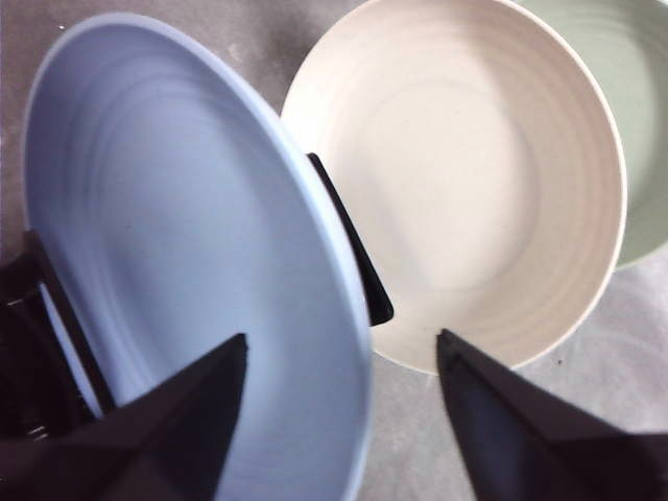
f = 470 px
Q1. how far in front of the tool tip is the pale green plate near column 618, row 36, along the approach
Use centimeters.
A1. 22.1 centimetres.

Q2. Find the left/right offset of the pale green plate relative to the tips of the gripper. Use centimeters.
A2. 17.2 centimetres right.

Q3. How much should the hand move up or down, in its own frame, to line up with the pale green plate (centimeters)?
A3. 9.3 centimetres up.

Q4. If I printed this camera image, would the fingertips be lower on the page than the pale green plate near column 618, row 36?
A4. Yes.

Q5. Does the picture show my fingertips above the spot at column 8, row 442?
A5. Yes.

